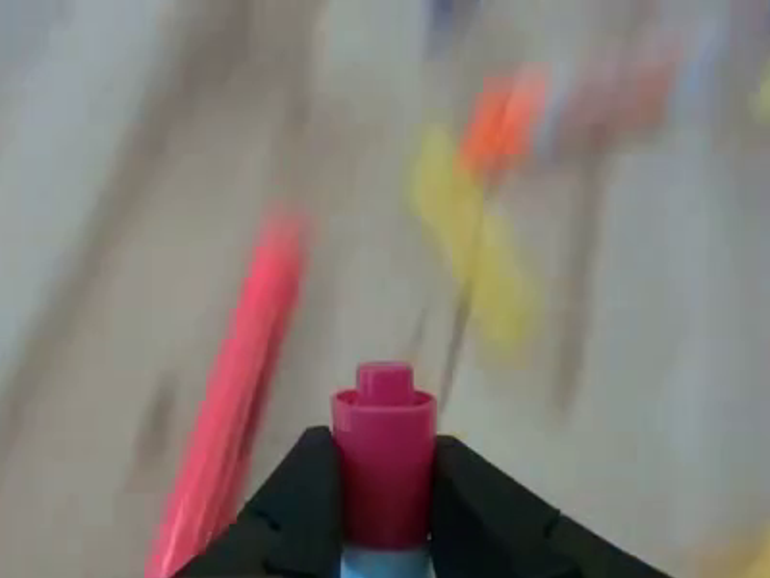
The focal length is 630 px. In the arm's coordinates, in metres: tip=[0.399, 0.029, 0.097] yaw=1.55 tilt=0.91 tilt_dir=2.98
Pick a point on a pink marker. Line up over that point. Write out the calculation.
Pink marker: pixel (384, 463)
Going straight down, the gripper lands at: (392, 461)
Gap right in the picture ≈ -0.006 m
Gap up in the picture ≈ -0.007 m
Picture right, in the arm's axes = (cos(yaw), sin(yaw)) = (cos(1.55), sin(1.55)) = (0.021, 1.000)
Picture up, in the arm's axes = (-sin(yaw), cos(yaw)) = (-1.000, 0.021)
Move = gap right × picture right + gap up × picture up = -0.006 × (0.021, 1.000) + (-0.007) × (-1.000, 0.021) = (0.007, -0.006) m
Target = tip + move = (0.399, 0.029) + (0.007, -0.006) = (0.406, 0.023) m
Length of the move = √(0.007² + (-0.006)²) = 0.009 m
Lined up before the move (within 0.02 m)? 0.009 < 0.02, so yes
